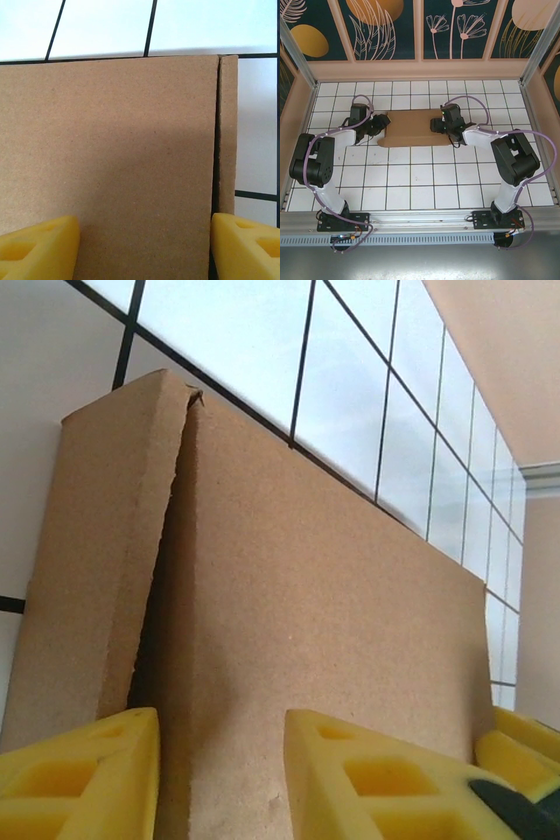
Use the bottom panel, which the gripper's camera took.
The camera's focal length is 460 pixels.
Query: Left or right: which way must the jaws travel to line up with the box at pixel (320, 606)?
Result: Should be right.
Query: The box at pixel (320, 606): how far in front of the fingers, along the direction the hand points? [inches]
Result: Around 2.0 inches forward.
